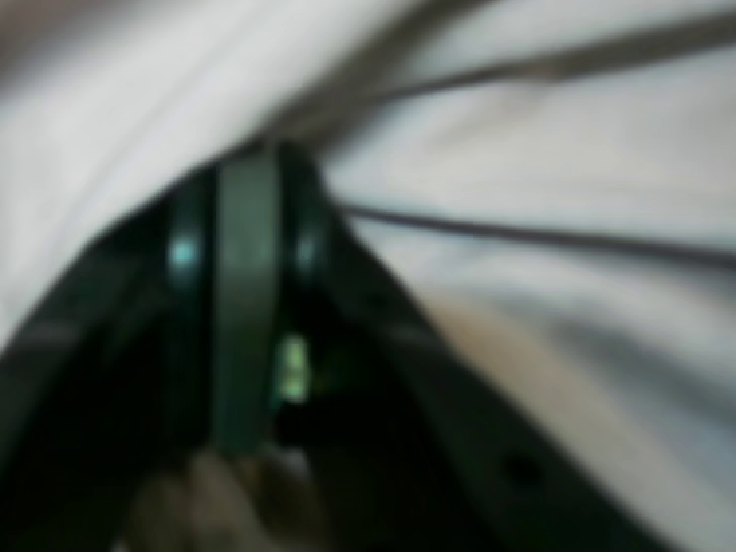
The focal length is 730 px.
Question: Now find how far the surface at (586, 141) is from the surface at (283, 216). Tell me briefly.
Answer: Around 5.4 cm.

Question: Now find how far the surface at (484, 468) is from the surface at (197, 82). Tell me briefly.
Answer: Around 7.3 cm.

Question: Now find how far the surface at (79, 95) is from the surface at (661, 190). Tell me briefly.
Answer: Around 9.5 cm.

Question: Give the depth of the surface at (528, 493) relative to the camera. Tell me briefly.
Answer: 6.6 cm from the camera.

